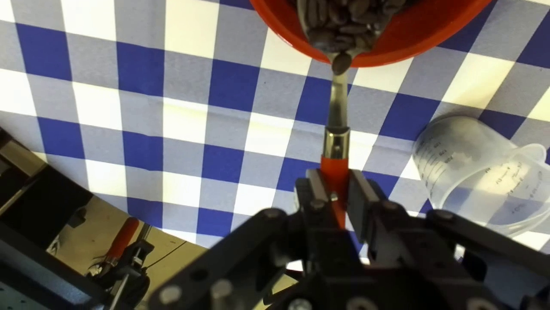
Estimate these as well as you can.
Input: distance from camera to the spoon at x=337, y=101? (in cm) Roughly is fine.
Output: roughly 15 centimetres
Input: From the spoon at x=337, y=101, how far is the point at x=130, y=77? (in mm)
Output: roughly 203 millimetres
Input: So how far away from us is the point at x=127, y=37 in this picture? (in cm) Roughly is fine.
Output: roughly 26 centimetres
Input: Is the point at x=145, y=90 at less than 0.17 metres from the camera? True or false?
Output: false
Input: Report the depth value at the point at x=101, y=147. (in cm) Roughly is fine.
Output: roughly 32 centimetres
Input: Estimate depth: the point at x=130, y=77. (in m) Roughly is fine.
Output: roughly 0.28 metres
